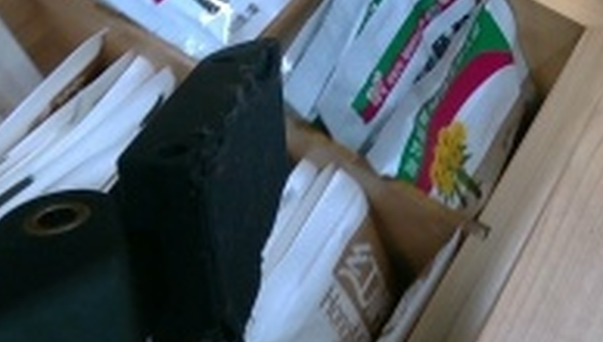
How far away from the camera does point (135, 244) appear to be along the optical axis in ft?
0.268

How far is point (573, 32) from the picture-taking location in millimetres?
175

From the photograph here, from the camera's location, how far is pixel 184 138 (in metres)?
0.081

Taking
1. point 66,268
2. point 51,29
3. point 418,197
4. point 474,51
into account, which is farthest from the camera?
point 51,29

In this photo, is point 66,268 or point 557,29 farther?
point 557,29

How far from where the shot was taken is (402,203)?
0.507 feet

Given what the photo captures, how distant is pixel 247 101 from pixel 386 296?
101 millimetres

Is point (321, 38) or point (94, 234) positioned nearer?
point (94, 234)

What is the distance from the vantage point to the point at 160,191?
0.078m

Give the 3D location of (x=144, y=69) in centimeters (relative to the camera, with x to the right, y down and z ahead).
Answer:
(-3.8, -2.6, 17.6)

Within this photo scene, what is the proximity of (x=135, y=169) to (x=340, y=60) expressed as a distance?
9.2cm

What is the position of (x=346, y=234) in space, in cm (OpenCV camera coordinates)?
(1.1, 1.4, 15.7)

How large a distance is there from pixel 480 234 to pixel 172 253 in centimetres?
8.4

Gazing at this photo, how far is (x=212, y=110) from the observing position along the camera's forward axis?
3.43 inches

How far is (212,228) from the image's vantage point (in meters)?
0.080

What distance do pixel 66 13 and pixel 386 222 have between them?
10.1 centimetres

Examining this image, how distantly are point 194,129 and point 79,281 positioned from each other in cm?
2.2

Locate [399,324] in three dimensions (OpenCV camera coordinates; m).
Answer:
(0.021, 0.032, 0.144)

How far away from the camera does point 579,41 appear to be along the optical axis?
16.9 centimetres

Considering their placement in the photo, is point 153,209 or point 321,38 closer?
point 153,209

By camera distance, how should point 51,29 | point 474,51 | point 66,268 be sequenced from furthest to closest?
point 51,29 → point 474,51 → point 66,268

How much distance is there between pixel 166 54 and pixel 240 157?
89 millimetres

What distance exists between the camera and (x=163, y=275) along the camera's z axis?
83mm
